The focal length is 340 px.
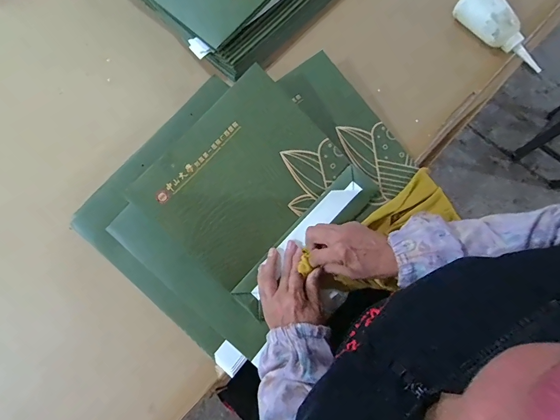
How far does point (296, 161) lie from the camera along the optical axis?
510mm

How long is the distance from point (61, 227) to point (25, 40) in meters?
0.376

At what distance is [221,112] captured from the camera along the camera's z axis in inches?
19.94

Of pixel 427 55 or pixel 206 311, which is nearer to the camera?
pixel 206 311

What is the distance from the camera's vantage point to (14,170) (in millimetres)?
549

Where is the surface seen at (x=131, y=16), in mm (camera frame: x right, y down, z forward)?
(-284, -371, 656)

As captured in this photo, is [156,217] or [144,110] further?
[144,110]

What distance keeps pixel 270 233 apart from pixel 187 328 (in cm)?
18.3

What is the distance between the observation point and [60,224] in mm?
576

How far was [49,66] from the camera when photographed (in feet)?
2.041

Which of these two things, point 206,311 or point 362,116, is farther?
point 362,116

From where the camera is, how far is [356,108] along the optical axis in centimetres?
54.7

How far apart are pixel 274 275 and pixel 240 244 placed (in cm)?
7.4

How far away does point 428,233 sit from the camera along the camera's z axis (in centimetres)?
40.4

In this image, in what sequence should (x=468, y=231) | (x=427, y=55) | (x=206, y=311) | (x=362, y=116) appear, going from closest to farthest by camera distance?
1. (x=468, y=231)
2. (x=206, y=311)
3. (x=362, y=116)
4. (x=427, y=55)

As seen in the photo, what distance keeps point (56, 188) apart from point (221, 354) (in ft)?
1.294

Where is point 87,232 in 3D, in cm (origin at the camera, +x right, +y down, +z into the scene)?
(-29.1, 3.4, 51.7)

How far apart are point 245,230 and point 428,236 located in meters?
0.257

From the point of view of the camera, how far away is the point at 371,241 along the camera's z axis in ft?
1.421

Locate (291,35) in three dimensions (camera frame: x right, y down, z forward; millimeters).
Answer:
(24, -364, 714)

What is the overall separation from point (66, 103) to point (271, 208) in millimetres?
416

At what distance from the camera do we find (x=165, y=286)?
50.1cm

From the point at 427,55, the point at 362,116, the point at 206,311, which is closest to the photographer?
the point at 206,311
